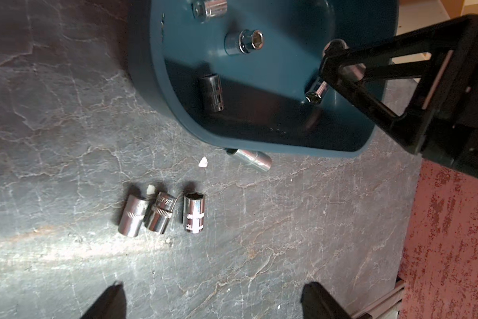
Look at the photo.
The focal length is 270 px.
The lone socket at (251, 159) lies roughly 14 centimetres from the fingertips.
